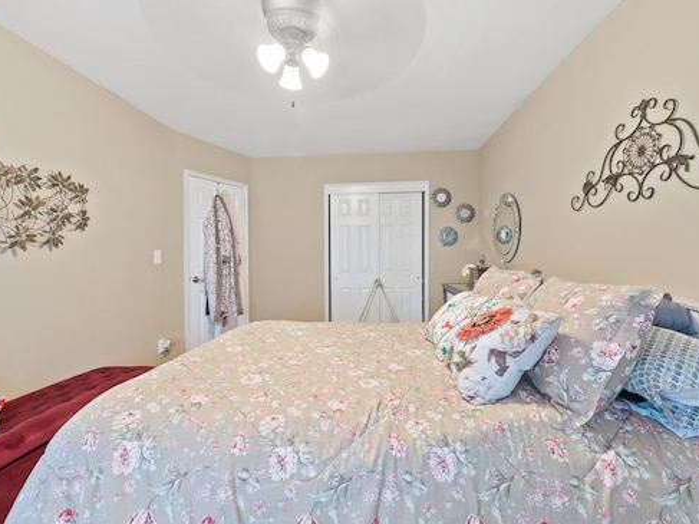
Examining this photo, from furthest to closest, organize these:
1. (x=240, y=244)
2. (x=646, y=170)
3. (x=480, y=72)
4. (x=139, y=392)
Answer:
(x=240, y=244) > (x=480, y=72) > (x=646, y=170) > (x=139, y=392)

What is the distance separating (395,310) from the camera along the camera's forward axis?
3.69m

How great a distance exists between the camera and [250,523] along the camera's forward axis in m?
0.84

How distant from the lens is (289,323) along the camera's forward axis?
2021mm

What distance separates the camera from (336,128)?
287cm

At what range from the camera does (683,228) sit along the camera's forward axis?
1.14m

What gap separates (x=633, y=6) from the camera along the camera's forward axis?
1.31 m

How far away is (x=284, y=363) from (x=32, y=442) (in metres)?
1.09

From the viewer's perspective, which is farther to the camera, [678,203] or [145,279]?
[145,279]

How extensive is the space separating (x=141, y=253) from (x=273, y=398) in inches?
84.4

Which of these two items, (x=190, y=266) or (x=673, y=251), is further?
(x=190, y=266)

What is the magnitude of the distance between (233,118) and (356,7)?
1.61 meters

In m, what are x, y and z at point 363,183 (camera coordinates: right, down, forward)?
(0.17, -0.95, 3.65)

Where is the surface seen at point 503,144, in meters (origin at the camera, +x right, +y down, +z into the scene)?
(1.41, -1.08, 2.79)

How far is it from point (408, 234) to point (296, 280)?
4.86ft

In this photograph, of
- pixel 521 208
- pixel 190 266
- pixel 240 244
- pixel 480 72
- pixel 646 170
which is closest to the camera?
pixel 646 170

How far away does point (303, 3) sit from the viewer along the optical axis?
1.33 metres

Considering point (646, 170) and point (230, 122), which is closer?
point (646, 170)

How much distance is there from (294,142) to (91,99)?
169 cm

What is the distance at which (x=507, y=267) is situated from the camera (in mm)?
2706

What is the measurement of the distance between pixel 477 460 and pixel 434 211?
3021 mm

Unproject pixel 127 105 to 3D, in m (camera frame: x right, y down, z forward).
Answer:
(-1.71, -1.21, 2.36)

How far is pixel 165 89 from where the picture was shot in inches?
85.5
